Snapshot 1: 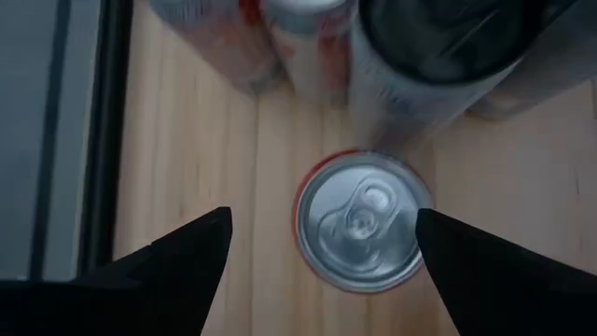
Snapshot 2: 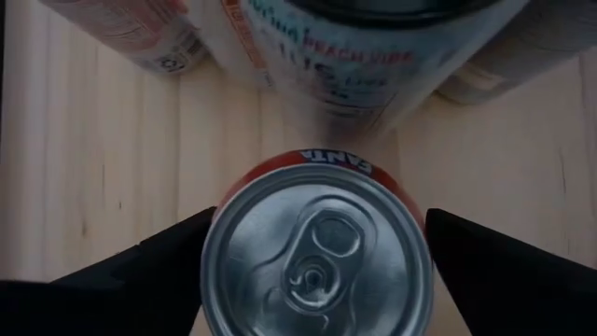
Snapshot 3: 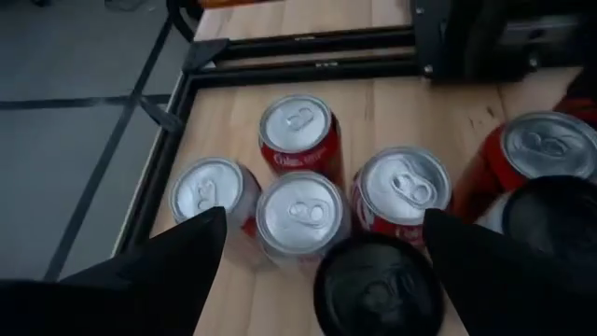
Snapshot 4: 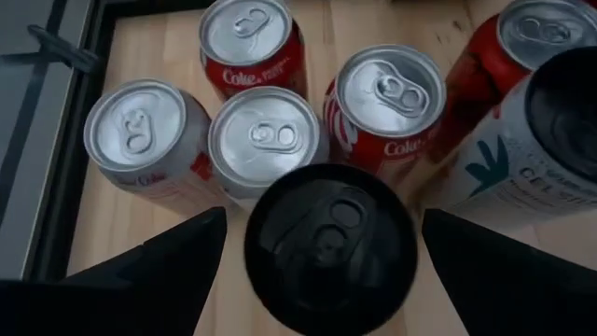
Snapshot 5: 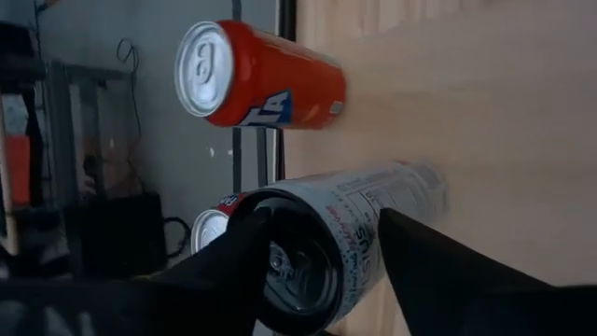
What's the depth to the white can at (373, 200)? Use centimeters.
13.5
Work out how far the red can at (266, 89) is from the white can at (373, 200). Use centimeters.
9.1
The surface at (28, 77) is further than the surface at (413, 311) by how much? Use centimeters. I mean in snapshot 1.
7.2
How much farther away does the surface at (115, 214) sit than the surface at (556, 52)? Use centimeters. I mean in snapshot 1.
12.7
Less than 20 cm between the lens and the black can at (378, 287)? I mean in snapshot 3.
yes
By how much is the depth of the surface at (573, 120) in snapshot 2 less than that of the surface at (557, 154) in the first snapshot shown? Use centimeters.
3.8
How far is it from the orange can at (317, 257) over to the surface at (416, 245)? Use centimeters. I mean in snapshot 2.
2.7
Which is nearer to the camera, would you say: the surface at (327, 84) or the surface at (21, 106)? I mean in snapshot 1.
surface at (327, 84)
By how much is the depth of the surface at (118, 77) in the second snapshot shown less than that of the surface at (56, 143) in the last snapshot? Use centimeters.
179.8
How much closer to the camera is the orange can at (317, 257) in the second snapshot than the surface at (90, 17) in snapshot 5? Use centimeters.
250.0
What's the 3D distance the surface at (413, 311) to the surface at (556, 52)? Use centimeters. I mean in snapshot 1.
18.2
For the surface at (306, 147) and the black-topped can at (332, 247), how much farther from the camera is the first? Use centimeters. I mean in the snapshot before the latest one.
5.0
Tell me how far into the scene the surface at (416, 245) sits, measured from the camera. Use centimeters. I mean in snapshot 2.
8.2
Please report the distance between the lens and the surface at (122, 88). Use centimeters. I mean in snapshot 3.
179.2
